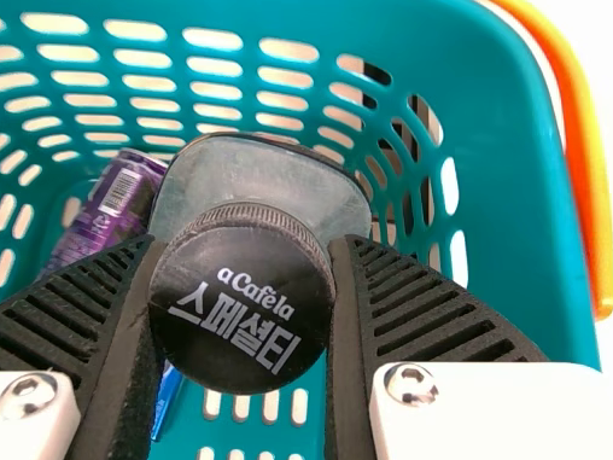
**Question:** I'd like the distance from the camera to the coffee bottle near (243, 309). Report lengths in cm.
**Answer:** 9.9cm.

**Question:** Say which is more distant from the camera: the purple package near (110, 211) or pixel (489, 109).
**Answer:** The purple package near (110, 211).

**Question:** From the camera's point of view, which is nearer: pixel (188, 438) or the basket near (474, 81)?
**Answer:** The basket near (474, 81).

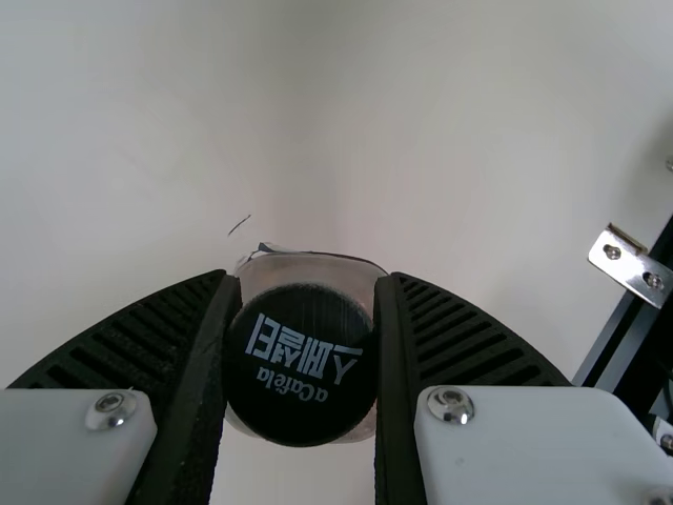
**Question:** I'd like the distance from the camera to pixel (273, 23). Report lengths in cm.
**Answer:** 34.3cm.

**Question:** Say which is more distant from the camera: pixel (609, 78) or pixel (64, 438).
**Answer:** Pixel (609, 78).

